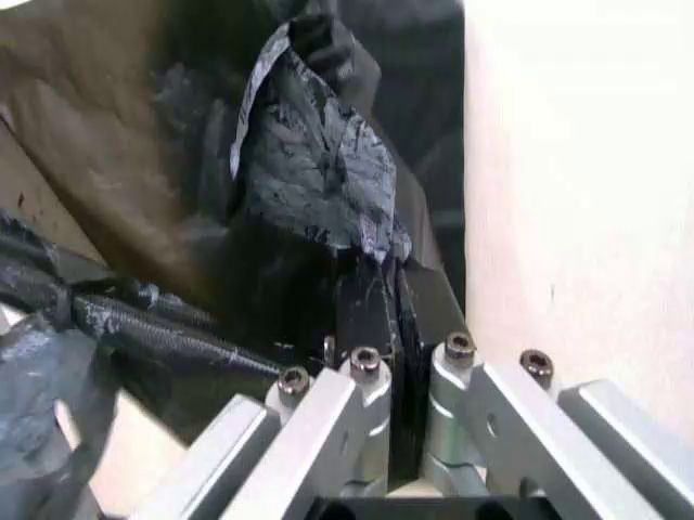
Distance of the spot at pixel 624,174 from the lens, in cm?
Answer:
29 centimeters
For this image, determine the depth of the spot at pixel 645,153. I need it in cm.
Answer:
28 centimeters
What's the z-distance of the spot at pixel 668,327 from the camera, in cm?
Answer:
33 centimeters
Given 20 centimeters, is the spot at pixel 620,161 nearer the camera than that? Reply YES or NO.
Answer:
NO
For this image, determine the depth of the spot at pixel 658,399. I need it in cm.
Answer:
35 centimeters
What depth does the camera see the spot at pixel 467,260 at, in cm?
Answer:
35 centimeters
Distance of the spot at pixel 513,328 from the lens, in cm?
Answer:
36 centimeters
